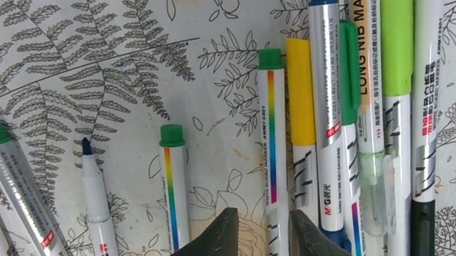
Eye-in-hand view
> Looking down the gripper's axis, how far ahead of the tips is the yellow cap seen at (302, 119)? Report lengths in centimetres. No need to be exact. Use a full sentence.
The axial distance from the jaws to the yellow cap seen at (302, 119) is 3 centimetres.
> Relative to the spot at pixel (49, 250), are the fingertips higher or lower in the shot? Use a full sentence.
The fingertips are higher in the shot.
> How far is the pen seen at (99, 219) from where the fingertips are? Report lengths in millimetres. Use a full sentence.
Distance from the claw tips to the pen seen at (99, 219) is estimated at 70 millimetres.
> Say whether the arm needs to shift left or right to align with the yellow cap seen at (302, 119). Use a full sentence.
The side of the gripper that the yellow cap seen at (302, 119) is on is the right.
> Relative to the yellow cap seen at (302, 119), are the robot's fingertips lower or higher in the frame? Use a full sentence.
In the frame, the robot's fingertips appear lower than the yellow cap seen at (302, 119).
